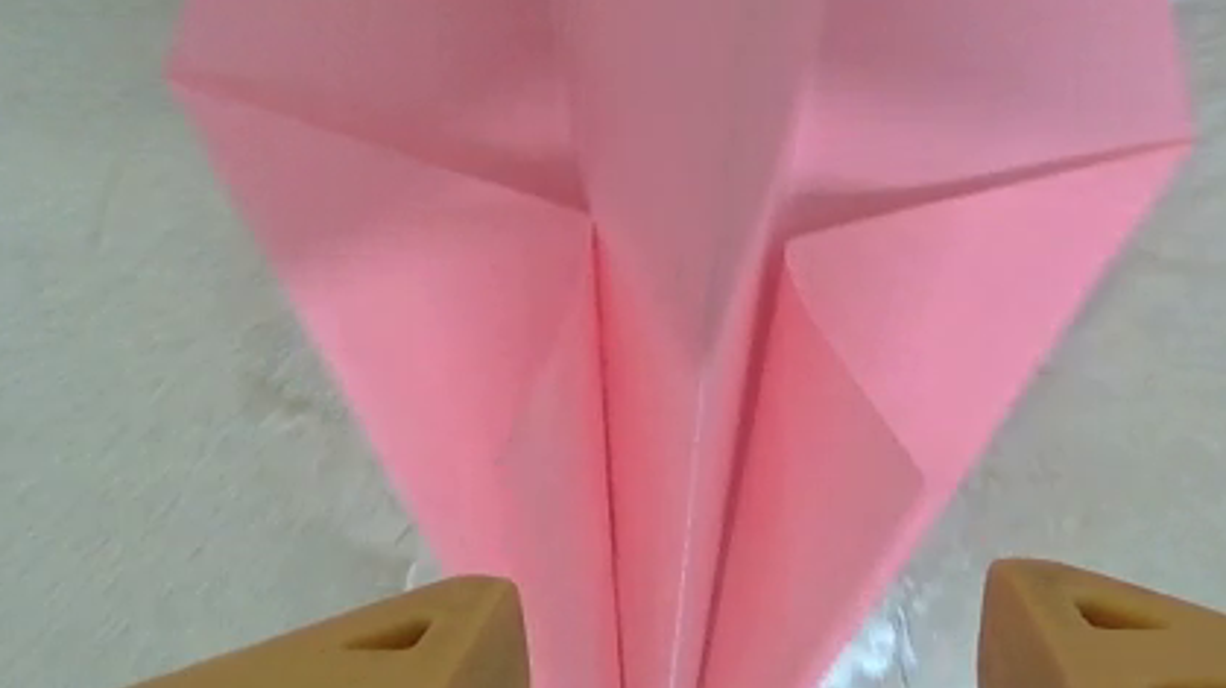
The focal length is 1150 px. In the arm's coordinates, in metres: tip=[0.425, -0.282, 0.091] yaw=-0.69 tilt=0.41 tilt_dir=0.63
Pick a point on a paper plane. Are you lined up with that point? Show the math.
Paper plane: pixel (689, 92)
Going straight down, the gripper lands at: (701, 455)
Offset right in the picture ≈ -0.001 m
Offset up in the picture ≈ 0.045 m
Picture right, in the arm's axes = (cos(yaw), sin(yaw)) = (cos(-0.69), sin(-0.69)) = (0.771, -0.637)
Picture up, in the arm's axes = (-sin(yaw), cos(yaw)) = (0.637, 0.771)
Move = offset right · picture right + offset up · picture up = -0.001 · (0.771, -0.637) + 0.045 · (0.637, 0.771) = (0.028, 0.035) m
Goal = tip + move = (0.425, -0.282) + (0.028, 0.035) = (0.453, -0.247) m
Length of the move = √(0.028² + 0.035²) = 0.045 m
Lined up (within 0.02 m)? 0.045 ≥ 0.02, so no
